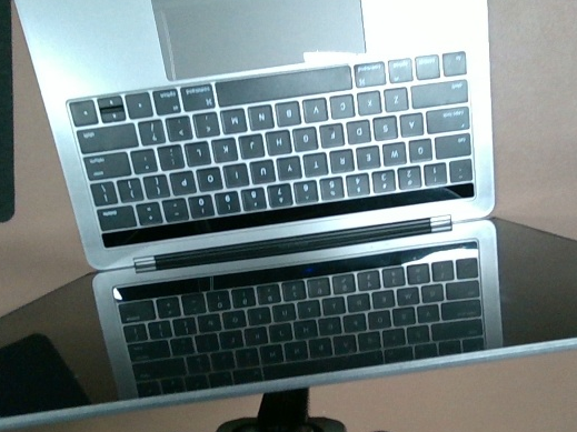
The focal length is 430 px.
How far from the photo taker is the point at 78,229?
31.9 centimetres

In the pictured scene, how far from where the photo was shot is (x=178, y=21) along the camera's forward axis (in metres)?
0.29

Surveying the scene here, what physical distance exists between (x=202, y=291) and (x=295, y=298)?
0.06 metres

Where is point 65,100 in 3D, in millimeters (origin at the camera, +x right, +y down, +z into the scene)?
(-150, -77, 302)

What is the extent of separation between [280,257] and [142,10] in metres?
0.18

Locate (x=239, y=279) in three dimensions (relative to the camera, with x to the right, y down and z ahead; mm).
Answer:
(-29, 38, 258)

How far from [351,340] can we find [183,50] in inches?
9.04

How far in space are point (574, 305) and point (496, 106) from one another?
0.20m

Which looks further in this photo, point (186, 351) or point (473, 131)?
point (473, 131)

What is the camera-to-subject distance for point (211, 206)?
314 mm

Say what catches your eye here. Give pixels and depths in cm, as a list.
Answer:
- laptop (280,167): 30.8 cm

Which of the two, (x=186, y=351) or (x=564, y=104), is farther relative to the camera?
(x=564, y=104)

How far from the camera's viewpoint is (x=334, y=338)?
6.15 inches

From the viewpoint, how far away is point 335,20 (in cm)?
29.1

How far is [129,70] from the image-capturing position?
29.8 cm

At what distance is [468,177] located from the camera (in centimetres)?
30.8

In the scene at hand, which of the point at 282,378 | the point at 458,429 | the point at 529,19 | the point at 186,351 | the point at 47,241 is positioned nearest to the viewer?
the point at 282,378

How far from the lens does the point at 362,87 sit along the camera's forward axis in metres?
0.30
